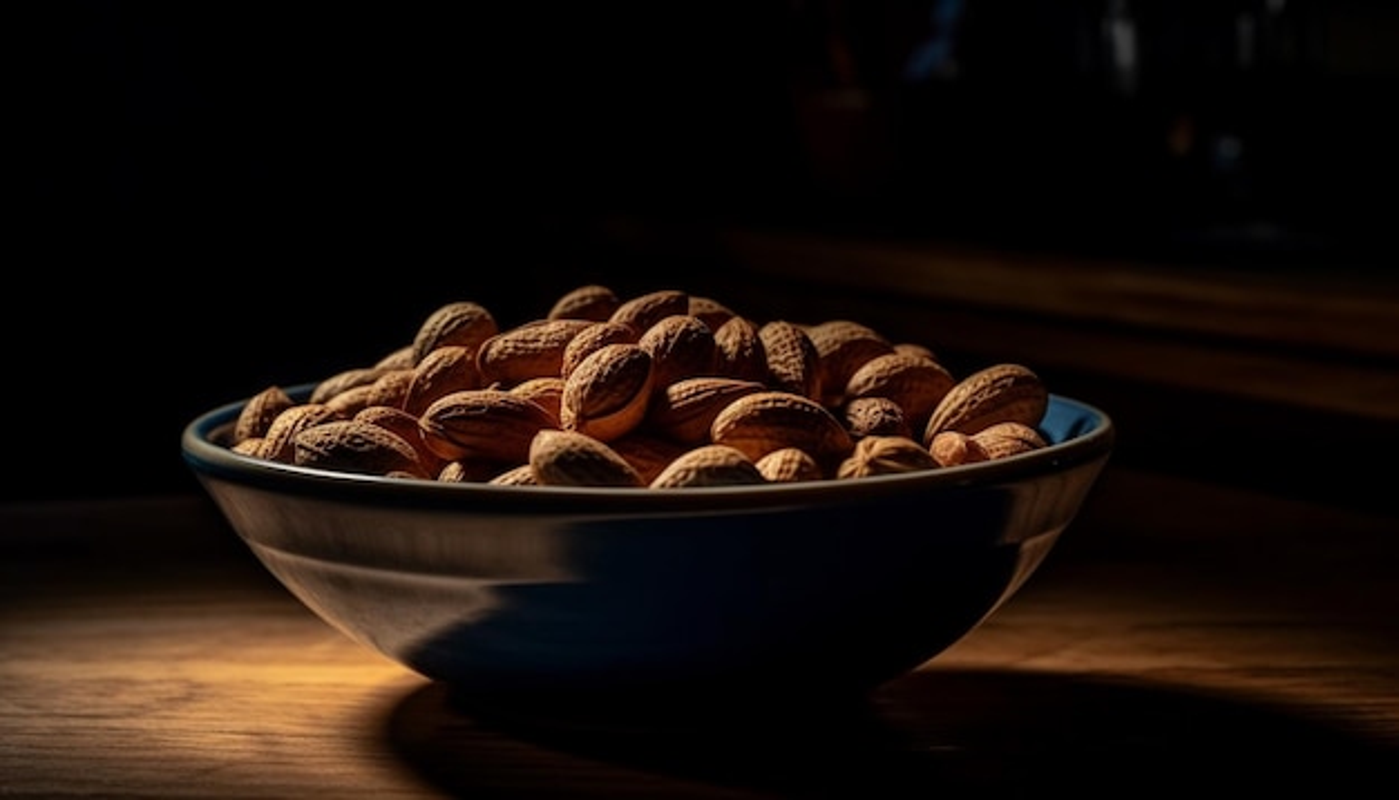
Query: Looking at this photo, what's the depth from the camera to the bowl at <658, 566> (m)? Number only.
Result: 0.600
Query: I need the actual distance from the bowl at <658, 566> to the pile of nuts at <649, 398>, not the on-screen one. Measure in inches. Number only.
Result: 2.8
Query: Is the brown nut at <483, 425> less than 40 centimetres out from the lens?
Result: Nope.
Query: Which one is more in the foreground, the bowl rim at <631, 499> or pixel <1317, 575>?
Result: bowl rim at <631, 499>
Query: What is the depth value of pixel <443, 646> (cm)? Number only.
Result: 63.1
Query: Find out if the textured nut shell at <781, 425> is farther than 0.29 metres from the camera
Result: Yep.
